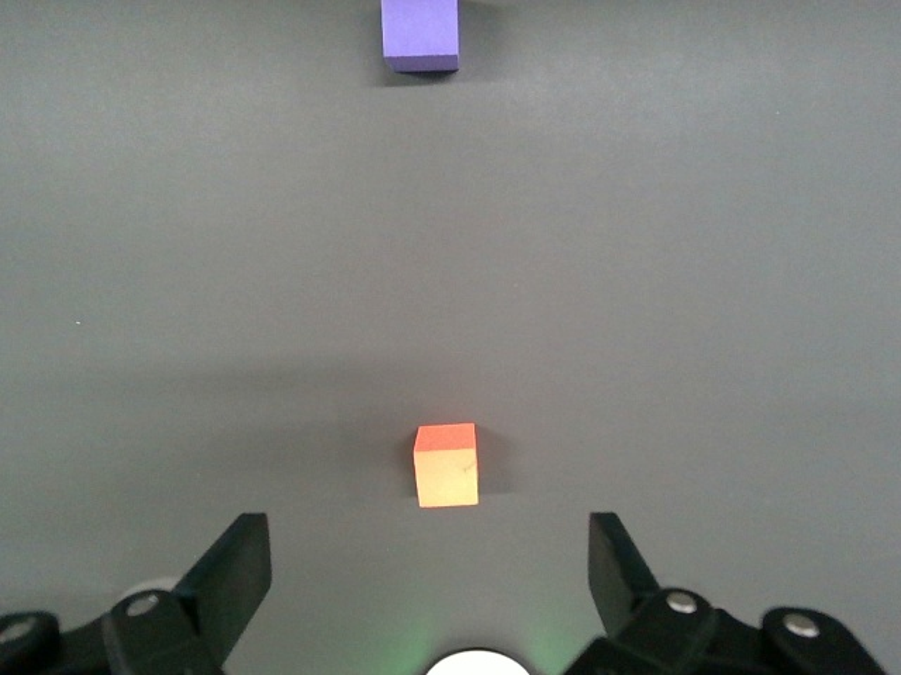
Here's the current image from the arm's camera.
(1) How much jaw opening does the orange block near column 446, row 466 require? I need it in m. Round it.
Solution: around 0.06m
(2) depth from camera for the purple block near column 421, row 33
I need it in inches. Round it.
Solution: around 17in
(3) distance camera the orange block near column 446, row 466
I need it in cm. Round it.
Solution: around 54cm
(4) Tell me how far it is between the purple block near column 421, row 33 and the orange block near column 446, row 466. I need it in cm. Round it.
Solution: around 39cm
